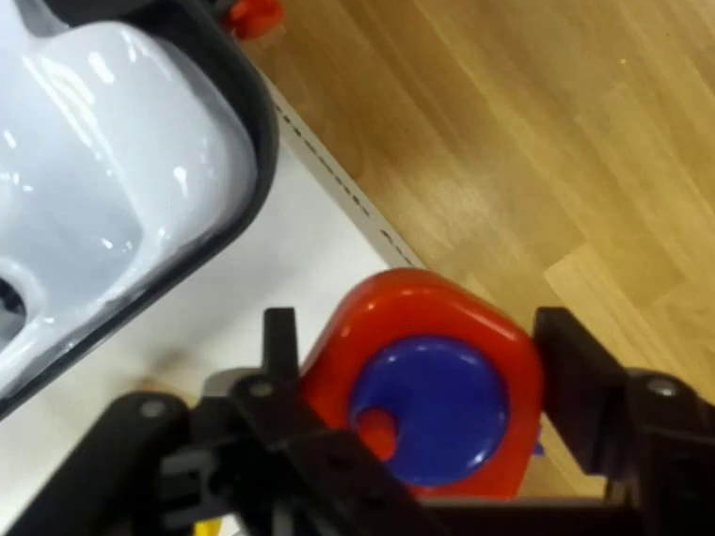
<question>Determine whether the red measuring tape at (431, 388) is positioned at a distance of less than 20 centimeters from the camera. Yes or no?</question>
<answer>yes</answer>
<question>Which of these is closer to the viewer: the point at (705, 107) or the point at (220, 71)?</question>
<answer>point at (220, 71)</answer>
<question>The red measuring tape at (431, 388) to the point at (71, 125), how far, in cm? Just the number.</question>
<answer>11.4</answer>
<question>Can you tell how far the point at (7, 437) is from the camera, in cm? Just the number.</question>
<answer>26.3</answer>
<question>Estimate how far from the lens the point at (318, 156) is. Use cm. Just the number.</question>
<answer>29.3</answer>
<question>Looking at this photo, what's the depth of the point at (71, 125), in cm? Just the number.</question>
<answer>17.6</answer>
